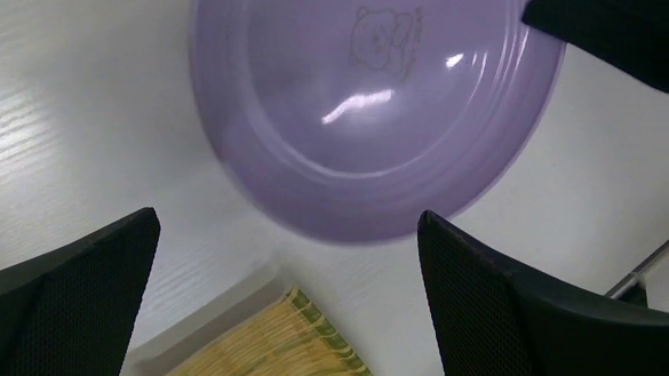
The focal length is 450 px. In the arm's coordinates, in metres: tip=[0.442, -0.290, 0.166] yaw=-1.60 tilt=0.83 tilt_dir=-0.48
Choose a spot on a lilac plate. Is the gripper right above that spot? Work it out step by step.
Lilac plate: pixel (373, 79)
Where the gripper would land: (192, 159)
Gap right in the picture ≈ 0.077 m
Gap up in the picture ≈ 0.048 m
Picture right, in the arm's axes = (cos(yaw), sin(yaw)) = (cos(-1.60), sin(-1.60)) = (-0.029, -1.000)
Picture up, in the arm's axes = (-sin(yaw), cos(yaw)) = (1.000, -0.029)
Move = gap right × picture right + gap up × picture up = 0.077 × (-0.029, -1.000) + 0.048 × (1.000, -0.029) = (0.046, -0.078) m
Target = tip + move = (0.442, -0.290) + (0.046, -0.078) = (0.488, -0.368) m
Length of the move = √(0.046² + (-0.078)²) = 0.091 m
Lined up (within 0.02 m)? 0.091 ≥ 0.02, so no
